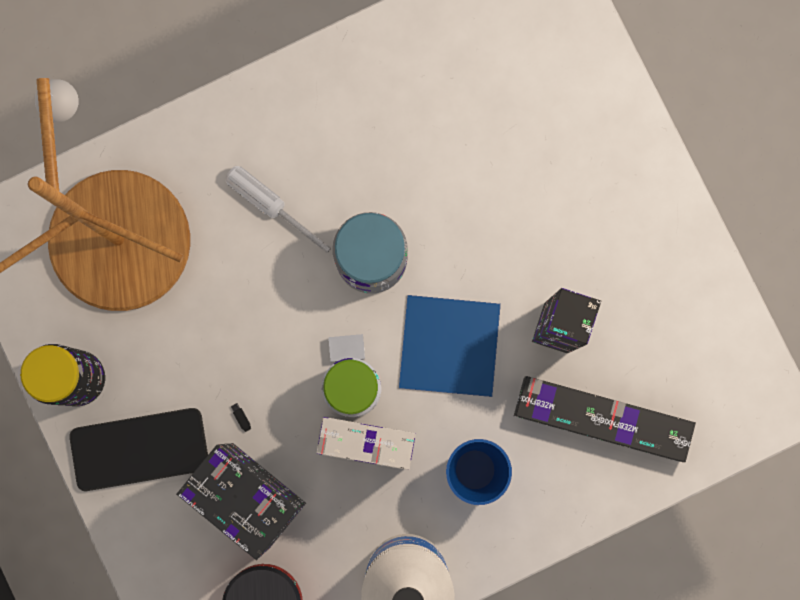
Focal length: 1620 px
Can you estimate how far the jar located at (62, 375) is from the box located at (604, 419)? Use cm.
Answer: Straight line: 57 cm.
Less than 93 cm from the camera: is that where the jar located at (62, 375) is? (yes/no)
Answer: No
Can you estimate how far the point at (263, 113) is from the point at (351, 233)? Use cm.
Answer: 21 cm or so.
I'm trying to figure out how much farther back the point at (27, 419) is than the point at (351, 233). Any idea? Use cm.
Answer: 74 cm behind.
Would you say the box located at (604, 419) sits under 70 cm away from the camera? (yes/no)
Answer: No
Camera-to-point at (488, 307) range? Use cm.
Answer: Somewhere near 178 cm.
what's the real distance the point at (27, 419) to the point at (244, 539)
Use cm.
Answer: They're about 92 cm apart.
